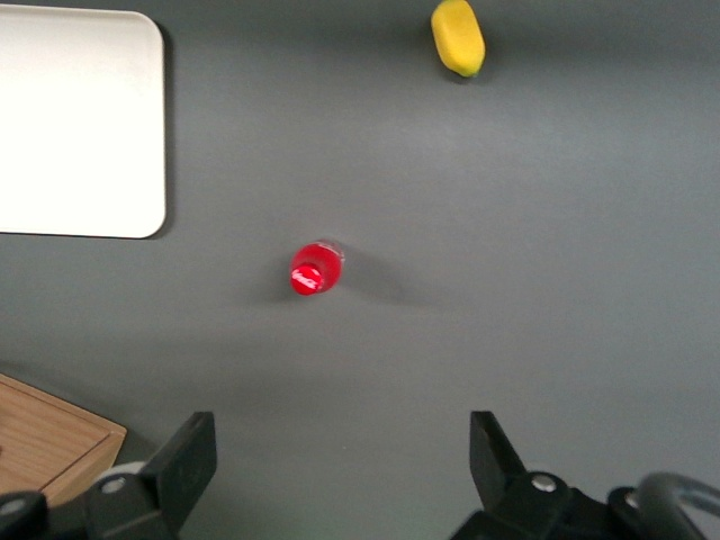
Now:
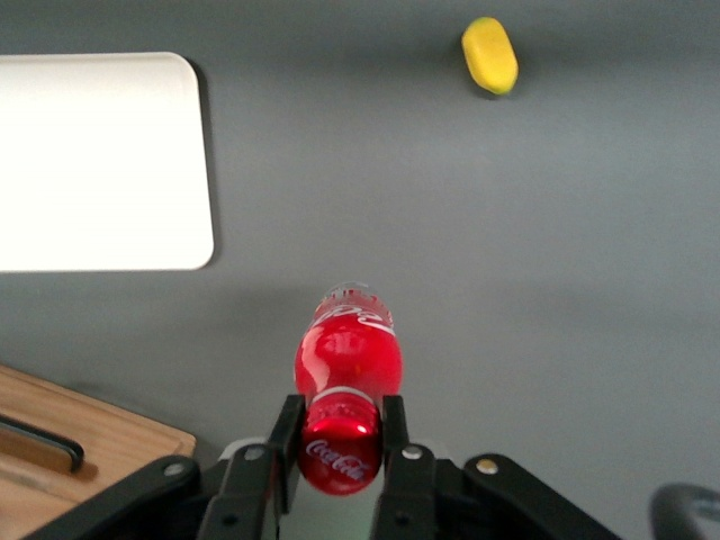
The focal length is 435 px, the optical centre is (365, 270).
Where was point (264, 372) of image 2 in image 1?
[209, 358]
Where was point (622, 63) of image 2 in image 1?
[589, 56]
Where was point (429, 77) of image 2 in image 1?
[398, 56]
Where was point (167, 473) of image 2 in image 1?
on the gripper
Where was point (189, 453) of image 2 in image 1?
[116, 445]
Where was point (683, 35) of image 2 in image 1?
[647, 34]
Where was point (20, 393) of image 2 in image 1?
out of view
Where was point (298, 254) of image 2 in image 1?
[254, 230]
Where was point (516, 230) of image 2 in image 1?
[483, 217]
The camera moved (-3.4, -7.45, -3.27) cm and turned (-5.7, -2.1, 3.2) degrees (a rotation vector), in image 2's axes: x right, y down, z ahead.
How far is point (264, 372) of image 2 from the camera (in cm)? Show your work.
In image 1: (209, 358)
Lens distortion: small
Without the rotation = (209, 358) rotated by (5.7, 2.1, -3.2) degrees = (233, 321)
Parallax in y = 321 - 372 = -51 px
Pixels from centre = 321 - 270 = 51 px
Depth = (focal length · move down - pixels from centre · move ahead) / parallax = (435 · (-7.45) - 51 · (-3.27)) / (-51) = (-3240.75 - (-166.77)) / (-51) = -3073.98 / (-51) = 60.3 cm
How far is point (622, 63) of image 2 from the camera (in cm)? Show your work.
In image 1: (589, 56)
Lens distortion: small
Without the rotation = (589, 56) rotated by (5.7, 2.1, -3.2) degrees = (609, -20)
Parallax in y = -20 - 63 = -83 px
Pixels from centre = -20 - 270 = -290 px
Depth = (focal length · move down - pixels from centre · move ahead) / parallax = (435 · (-7.45) - (-290) · (-3.27)) / (-83) = (-3240.75 - 948.3) / (-83) = -4189.05 / (-83) = 50.5 cm
